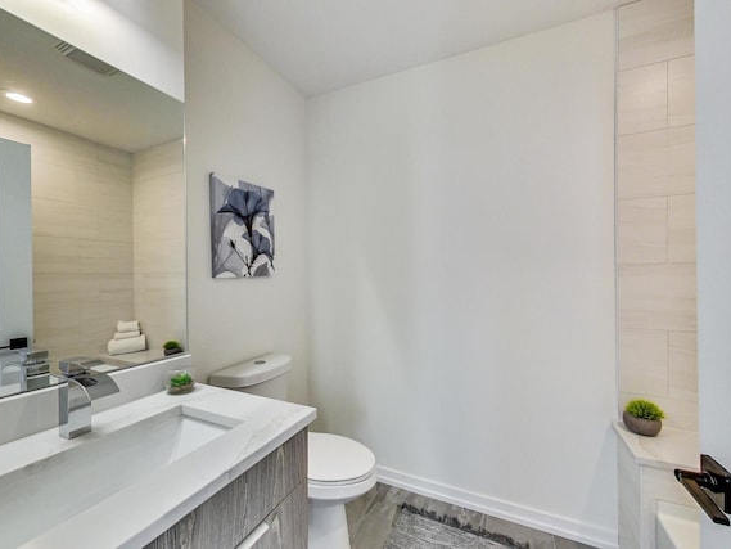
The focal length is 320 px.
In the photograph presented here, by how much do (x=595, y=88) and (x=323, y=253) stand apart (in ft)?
5.48

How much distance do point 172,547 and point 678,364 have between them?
188cm

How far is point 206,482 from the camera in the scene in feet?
2.08

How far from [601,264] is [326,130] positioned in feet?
5.72

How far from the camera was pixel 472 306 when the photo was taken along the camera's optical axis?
1.74 m

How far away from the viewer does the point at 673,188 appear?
1.38 meters

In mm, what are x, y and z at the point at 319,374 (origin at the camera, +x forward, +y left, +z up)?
(2167, 310, -676)

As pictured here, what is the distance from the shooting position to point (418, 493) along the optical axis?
186cm

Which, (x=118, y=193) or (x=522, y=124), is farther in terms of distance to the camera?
(x=522, y=124)

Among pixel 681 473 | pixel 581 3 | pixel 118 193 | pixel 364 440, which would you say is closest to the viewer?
pixel 681 473

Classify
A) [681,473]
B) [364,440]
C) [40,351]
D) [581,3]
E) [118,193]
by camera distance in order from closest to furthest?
1. [681,473]
2. [40,351]
3. [118,193]
4. [581,3]
5. [364,440]

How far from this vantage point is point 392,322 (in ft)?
6.36

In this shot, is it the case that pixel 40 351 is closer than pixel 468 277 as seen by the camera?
Yes

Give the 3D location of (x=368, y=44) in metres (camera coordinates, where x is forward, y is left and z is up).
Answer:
(1.68, -0.01, 1.20)

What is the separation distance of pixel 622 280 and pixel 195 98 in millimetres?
2087

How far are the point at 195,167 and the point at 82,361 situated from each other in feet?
2.79

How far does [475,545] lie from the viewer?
4.91 ft

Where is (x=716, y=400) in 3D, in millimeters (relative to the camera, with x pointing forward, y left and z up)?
(522, -571, -205)

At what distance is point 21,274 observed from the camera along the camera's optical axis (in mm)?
856

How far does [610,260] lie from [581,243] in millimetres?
142

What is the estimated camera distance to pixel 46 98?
2.97 ft

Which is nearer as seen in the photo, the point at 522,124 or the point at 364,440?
the point at 522,124

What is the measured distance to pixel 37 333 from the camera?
2.94 ft
